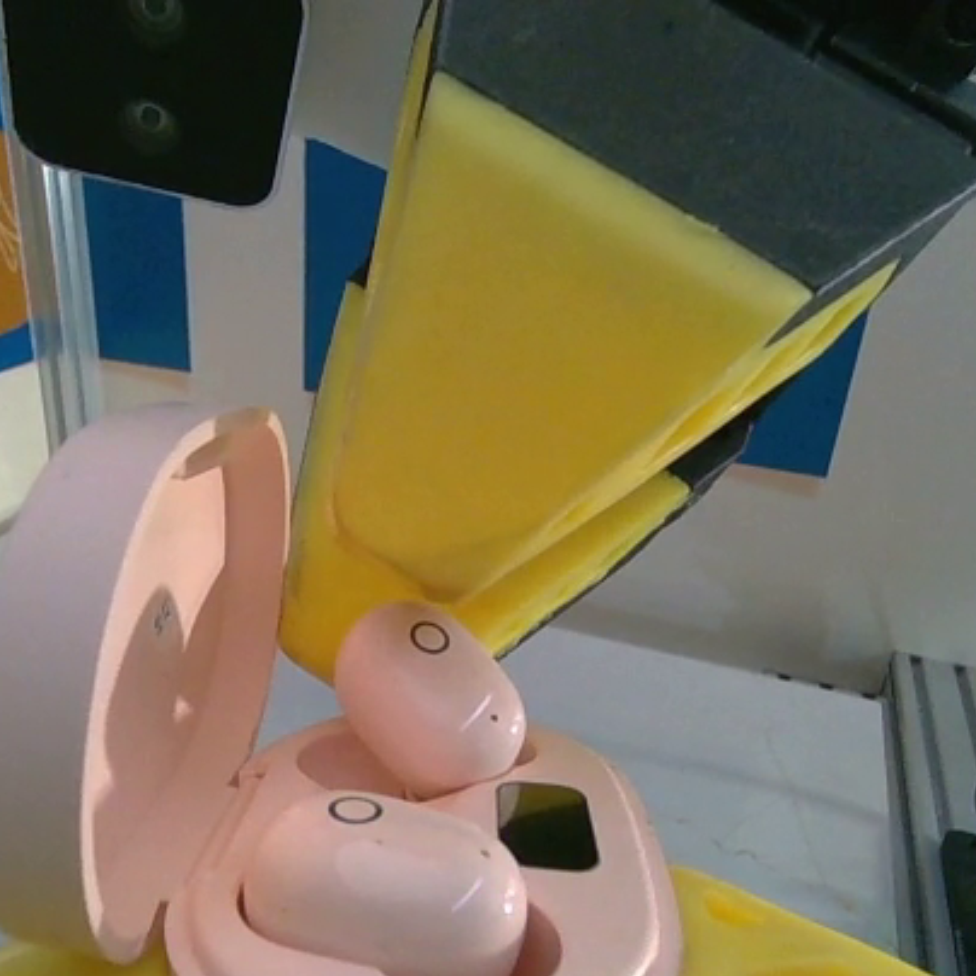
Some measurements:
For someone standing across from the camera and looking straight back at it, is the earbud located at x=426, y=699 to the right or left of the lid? left
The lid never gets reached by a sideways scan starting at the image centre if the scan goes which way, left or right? right
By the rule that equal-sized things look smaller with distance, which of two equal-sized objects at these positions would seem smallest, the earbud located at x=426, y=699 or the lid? the earbud
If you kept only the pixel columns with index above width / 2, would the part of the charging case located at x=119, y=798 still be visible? no
